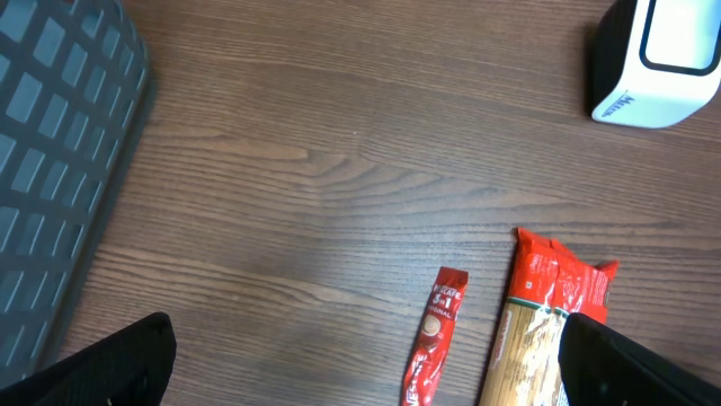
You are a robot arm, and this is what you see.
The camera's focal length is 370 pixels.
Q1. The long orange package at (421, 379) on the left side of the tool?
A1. no

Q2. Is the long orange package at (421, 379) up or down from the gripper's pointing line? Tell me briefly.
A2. It's down in the gripper's frame.

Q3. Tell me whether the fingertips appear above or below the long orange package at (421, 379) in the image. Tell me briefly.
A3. The fingertips appear above the long orange package at (421, 379) in the image.

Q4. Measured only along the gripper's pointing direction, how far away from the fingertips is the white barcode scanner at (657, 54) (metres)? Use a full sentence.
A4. The fingertips would draw even with the white barcode scanner at (657, 54) after a forward move of 0.276 m.

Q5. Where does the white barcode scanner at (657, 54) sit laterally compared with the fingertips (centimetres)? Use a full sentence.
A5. The lateral move that lines the hand up with the white barcode scanner at (657, 54) is 26.0 cm to the right.

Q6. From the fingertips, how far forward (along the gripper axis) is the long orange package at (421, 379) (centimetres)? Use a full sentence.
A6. To be level with the long orange package at (421, 379), the gripper must still advance 13.9 cm.

